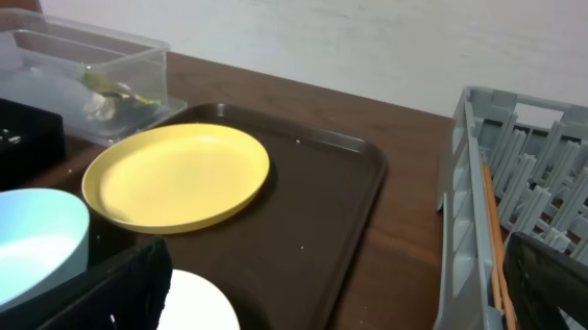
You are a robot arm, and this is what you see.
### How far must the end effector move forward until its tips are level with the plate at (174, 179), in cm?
25.0 centimeters.

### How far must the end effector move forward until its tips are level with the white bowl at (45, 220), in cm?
14.7 centimeters.

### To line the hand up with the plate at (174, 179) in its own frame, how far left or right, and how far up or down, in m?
Left: 0.175 meters / down: 0.124 meters.

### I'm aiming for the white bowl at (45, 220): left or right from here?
Left.

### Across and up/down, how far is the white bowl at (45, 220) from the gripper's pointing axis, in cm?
Left: 23.2 centimeters / down: 10.0 centimeters.

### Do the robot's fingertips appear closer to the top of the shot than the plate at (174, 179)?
No.

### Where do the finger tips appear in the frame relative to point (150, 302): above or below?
Above.

